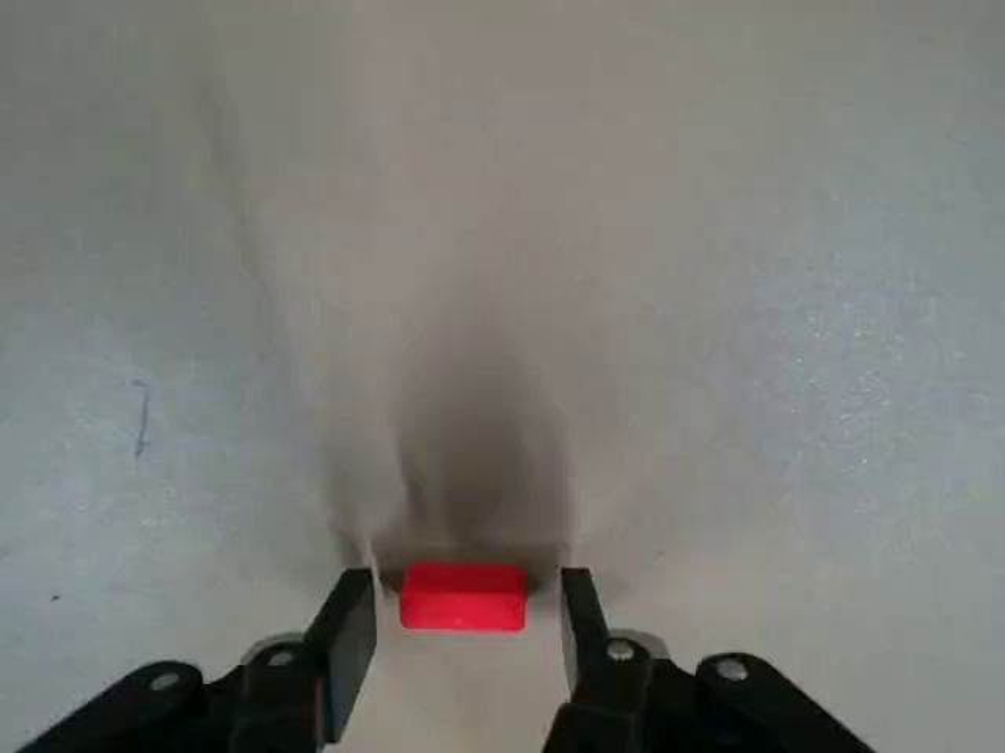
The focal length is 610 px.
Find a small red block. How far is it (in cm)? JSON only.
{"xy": [445, 595], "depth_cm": 15.0}
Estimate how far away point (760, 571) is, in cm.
15.8
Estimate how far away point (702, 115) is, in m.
0.129
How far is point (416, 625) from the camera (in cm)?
15.1
